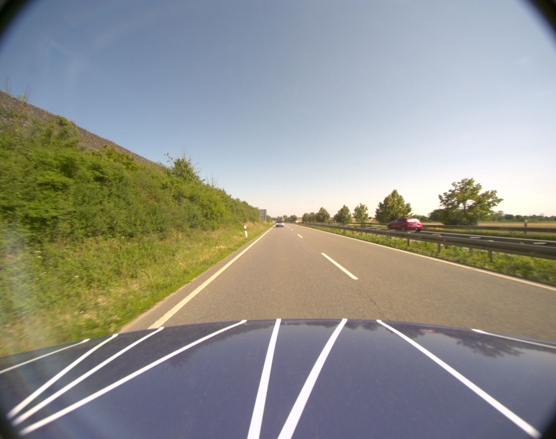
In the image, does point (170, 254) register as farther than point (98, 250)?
Yes

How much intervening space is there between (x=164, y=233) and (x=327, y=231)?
17.9 m

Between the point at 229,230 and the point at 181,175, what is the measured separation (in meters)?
7.66

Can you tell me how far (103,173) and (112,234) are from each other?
2529mm

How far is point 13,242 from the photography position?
4945mm

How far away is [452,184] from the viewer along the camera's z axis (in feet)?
78.7

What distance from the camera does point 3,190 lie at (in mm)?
4758

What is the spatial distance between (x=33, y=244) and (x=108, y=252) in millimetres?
1988

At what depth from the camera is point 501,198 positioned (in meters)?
21.2

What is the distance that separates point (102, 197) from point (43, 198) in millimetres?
2354

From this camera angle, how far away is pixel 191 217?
548 inches

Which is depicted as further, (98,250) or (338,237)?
(338,237)

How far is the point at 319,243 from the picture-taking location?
41.6 ft

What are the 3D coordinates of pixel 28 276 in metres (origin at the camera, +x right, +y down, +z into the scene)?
(-5.94, 1.29, 4.64)

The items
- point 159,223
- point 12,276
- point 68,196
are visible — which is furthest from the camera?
point 159,223

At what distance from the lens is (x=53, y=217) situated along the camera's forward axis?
5.39 metres

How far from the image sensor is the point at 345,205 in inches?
2658

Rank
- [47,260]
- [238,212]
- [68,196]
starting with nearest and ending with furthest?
[47,260] < [68,196] < [238,212]

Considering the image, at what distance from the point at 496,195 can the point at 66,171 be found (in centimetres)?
3370

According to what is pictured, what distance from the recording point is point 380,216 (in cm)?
3924

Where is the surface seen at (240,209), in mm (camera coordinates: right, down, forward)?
(-6587, -2136, 33763)

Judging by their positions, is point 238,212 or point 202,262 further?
point 238,212

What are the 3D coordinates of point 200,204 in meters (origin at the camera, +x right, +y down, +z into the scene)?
(-7.63, -1.66, 19.03)
